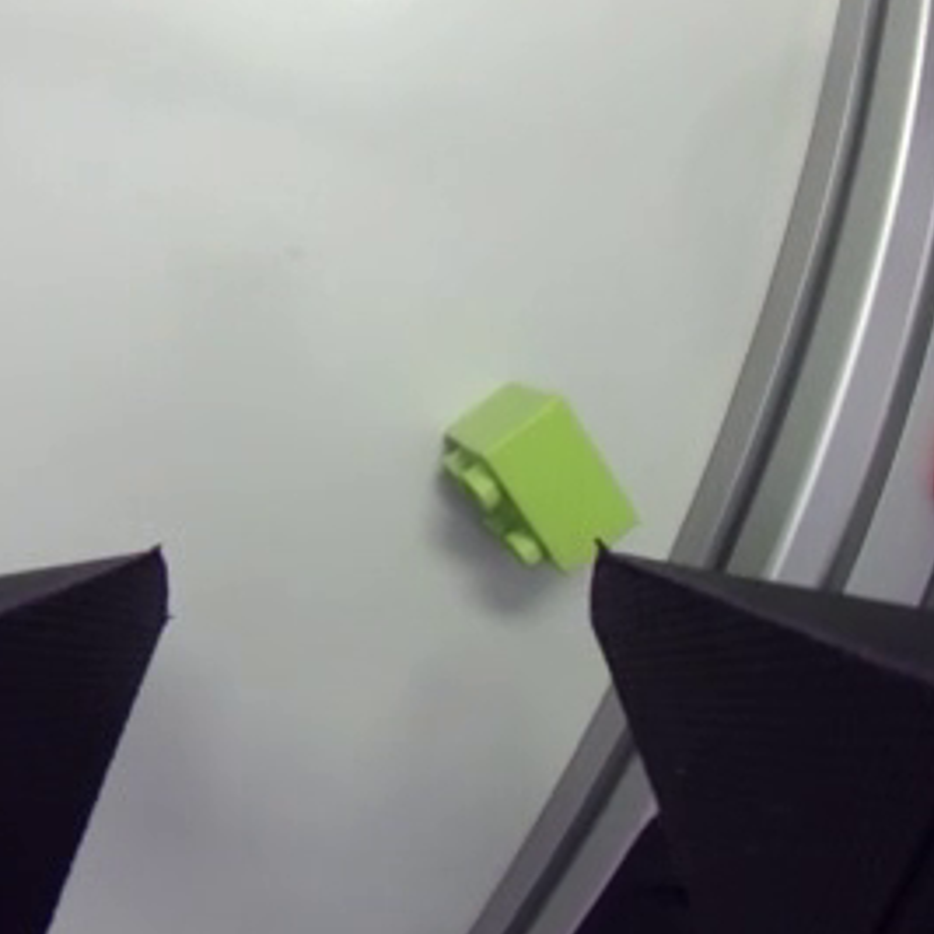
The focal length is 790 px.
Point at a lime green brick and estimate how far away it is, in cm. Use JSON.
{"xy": [540, 470], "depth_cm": 14.6}
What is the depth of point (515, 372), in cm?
17.7
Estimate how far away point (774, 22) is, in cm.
18.3
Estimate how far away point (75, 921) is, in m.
0.168
